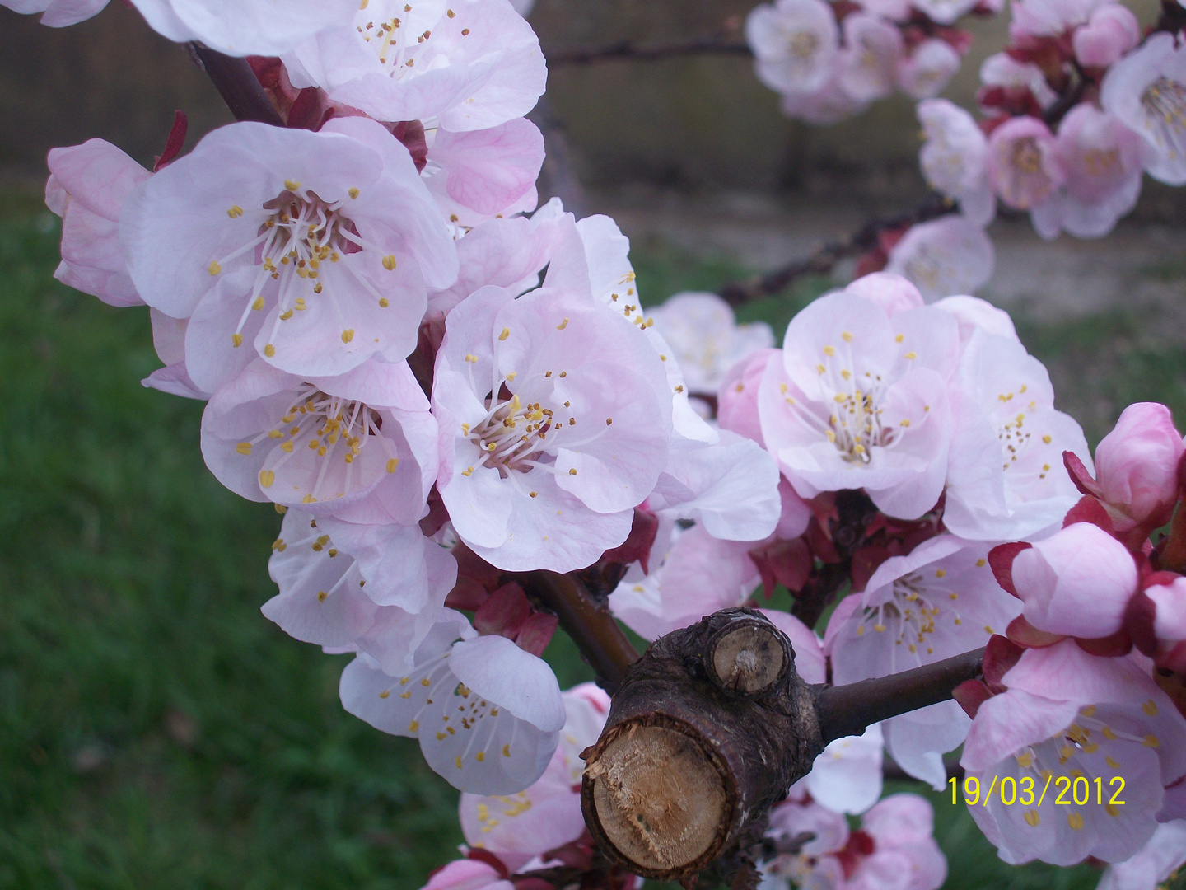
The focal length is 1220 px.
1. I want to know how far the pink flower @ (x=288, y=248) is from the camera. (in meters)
About 0.113 meters.
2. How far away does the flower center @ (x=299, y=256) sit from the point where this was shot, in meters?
About 0.115 meters.
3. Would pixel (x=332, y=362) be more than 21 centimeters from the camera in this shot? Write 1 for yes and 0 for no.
0
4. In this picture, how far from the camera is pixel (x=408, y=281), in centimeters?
About 11.2 centimeters.
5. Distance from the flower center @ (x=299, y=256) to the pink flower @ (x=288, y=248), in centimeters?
About 0.2 centimeters.
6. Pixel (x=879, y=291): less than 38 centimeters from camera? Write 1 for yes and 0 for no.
1
